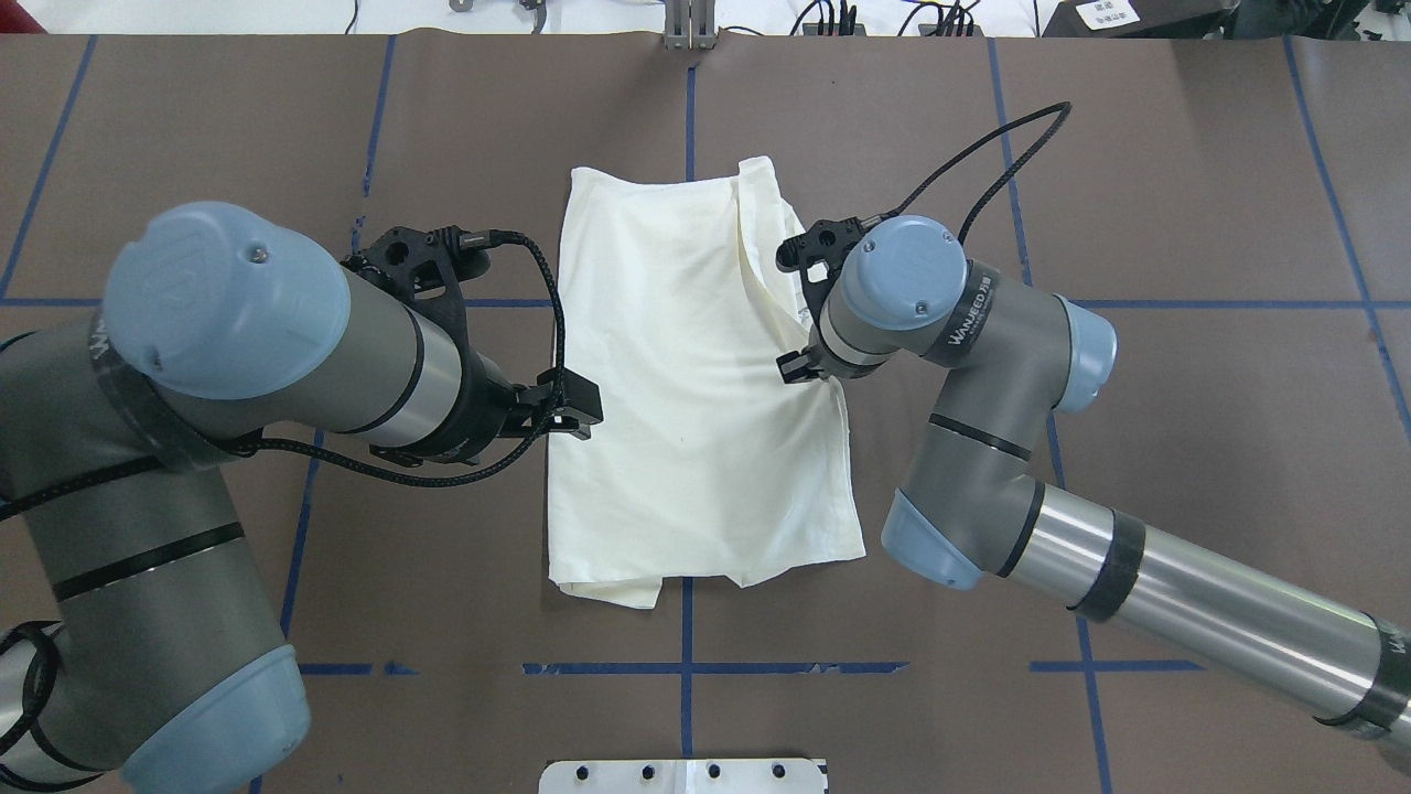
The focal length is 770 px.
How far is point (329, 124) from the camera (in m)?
0.98
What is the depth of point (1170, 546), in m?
0.52
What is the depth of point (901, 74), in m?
1.02
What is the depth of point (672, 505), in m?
0.79
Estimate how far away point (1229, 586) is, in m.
0.50
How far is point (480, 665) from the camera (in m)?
0.76
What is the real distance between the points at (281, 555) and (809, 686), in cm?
55.0
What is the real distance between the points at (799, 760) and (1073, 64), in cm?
93.2
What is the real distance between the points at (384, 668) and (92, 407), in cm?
51.7
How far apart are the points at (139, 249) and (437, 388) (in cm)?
14.1
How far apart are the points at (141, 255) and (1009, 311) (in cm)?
48.5
